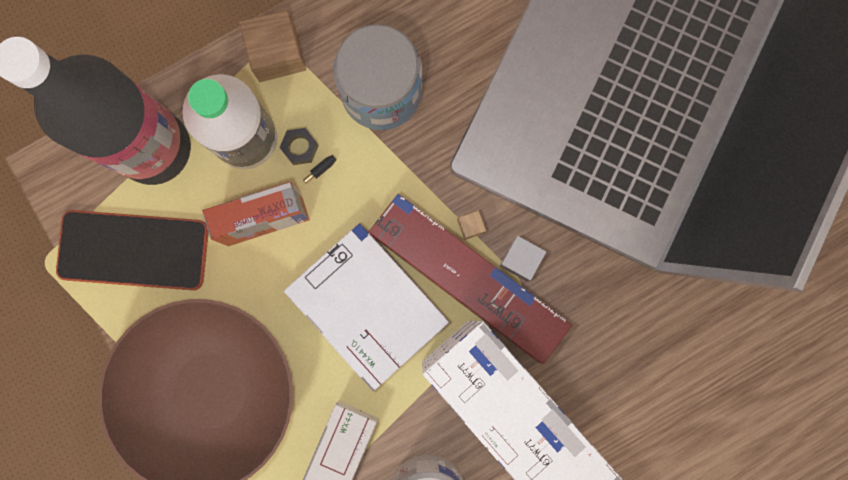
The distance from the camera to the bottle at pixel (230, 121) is 0.758 m.
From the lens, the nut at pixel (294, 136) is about 0.878 m away.
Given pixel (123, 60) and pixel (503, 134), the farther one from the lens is pixel (123, 60).
